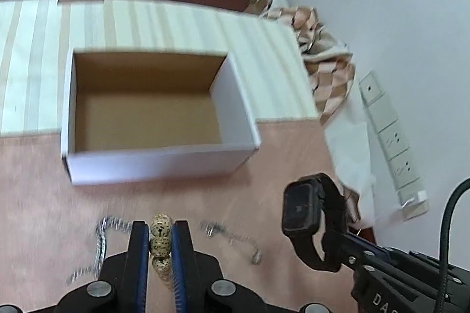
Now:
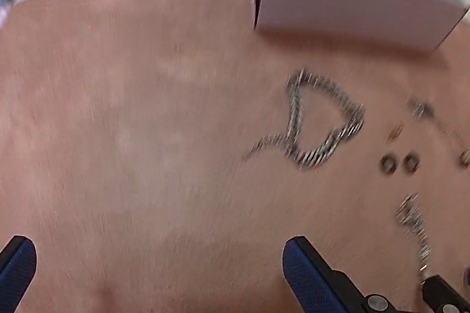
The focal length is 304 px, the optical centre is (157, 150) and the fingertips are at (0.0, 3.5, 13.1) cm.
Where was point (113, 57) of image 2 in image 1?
out of view
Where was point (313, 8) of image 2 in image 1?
[113, 172]
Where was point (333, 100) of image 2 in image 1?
[131, 236]
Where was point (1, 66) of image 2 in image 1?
out of view
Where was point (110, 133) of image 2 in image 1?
out of view
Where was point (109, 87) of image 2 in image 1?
out of view
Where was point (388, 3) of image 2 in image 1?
[176, 161]
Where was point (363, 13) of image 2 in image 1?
[156, 168]
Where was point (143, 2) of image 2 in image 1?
out of view
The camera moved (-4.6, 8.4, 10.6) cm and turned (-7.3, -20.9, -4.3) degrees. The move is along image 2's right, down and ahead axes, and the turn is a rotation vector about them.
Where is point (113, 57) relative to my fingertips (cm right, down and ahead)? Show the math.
In image 1: out of view, so can't triangulate
Estimated depth ≈ 21.8 cm
Right of the camera ≈ -3.3 cm
Down from the camera ≈ -6.9 cm
Offset = (right, down, depth) − fingertips = (-3.3, -6.9, 21.8) − (0.0, 3.5, 13.1) = (-3.3, -10.4, 8.7) cm
Between the fingers? no
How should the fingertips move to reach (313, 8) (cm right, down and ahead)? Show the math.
In image 1: (113, 172)
Lens distortion: too large to triangulate
Estimated depth ≈ 17.5 cm
Right of the camera ≈ 10.9 cm
Down from the camera ≈ -9.9 cm
Offset = (right, down, depth) − fingertips = (10.9, -9.9, 17.5) − (0.0, 3.5, 13.1) = (10.9, -13.4, 4.4) cm
Between the fingers? no
